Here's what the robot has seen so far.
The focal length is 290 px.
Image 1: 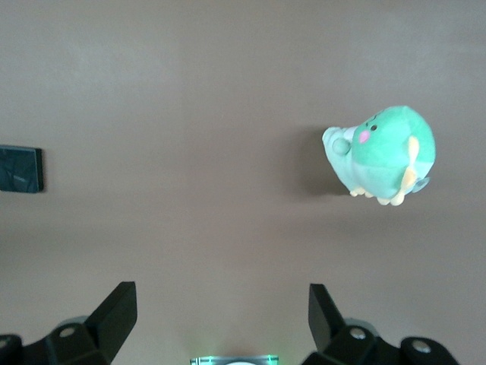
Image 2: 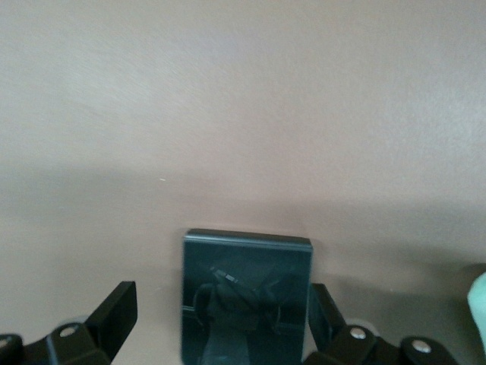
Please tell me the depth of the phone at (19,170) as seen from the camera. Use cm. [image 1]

52.2 centimeters or so.

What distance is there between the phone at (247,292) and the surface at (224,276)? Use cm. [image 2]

~1.6 centimeters

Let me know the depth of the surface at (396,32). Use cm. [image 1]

49.9 centimeters, roughly.

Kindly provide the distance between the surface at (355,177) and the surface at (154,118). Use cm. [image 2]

About 12.0 centimeters.

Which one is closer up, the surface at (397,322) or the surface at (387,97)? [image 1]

Closer: the surface at (387,97)

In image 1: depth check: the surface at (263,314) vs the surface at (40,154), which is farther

That's the surface at (263,314).

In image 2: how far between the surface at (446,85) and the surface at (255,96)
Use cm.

Just about 10.2 centimeters.

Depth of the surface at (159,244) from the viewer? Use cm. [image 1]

58.0 centimeters, roughly.

